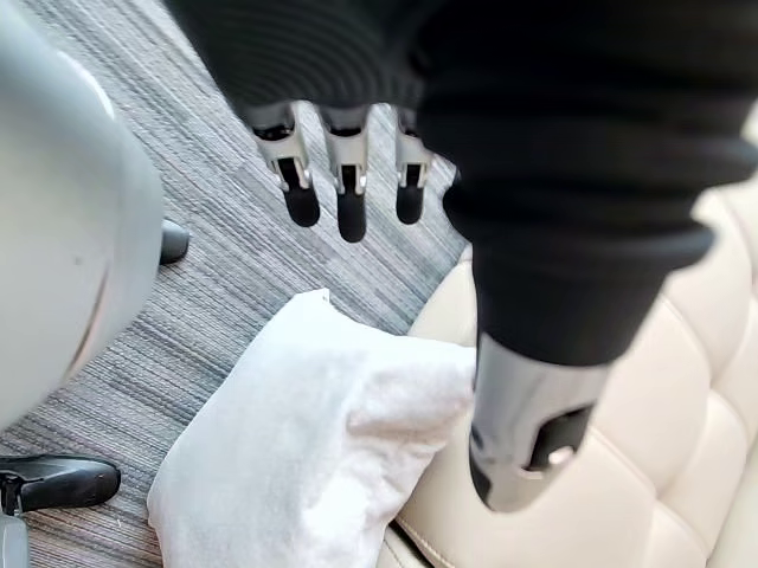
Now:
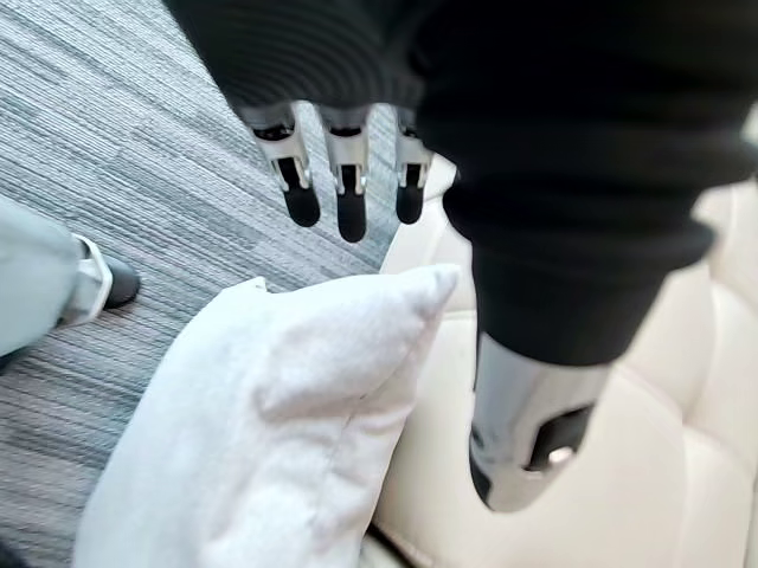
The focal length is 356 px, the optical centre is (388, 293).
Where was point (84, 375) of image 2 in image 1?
[177, 342]
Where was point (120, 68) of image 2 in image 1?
hidden
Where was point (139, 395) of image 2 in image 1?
[217, 368]
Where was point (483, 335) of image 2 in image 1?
on the gripper
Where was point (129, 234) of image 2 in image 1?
[235, 234]
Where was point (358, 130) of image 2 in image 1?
on the gripper
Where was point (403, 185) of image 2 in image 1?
on the gripper
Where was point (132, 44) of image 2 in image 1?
hidden
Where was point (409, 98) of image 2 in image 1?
on the gripper
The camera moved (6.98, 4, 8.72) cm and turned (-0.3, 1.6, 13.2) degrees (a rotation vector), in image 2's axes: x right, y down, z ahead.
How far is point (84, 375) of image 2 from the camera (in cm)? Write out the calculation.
Same point in image 1: (177, 342)
Lens distortion: small
Without the rotation = (177, 342) rotated by (0.3, -1.6, -13.2) degrees = (181, 390)
Shift in x = 181 - 84 = 97 px
Pixels from centre = 181 - 388 = -207 px
Depth = (focal length × move right - pixels from centre × move ahead) / shift = (356 × 6.98 - (-207) × 8.72) / 97 = (2484.88 - (-1805.04)) / 97 = 4289.92 / 97 = 44.2 cm
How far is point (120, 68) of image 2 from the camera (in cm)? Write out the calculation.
Same point in image 1: hidden, so can't triangulate
Depth by eye ≈ 49.6 cm
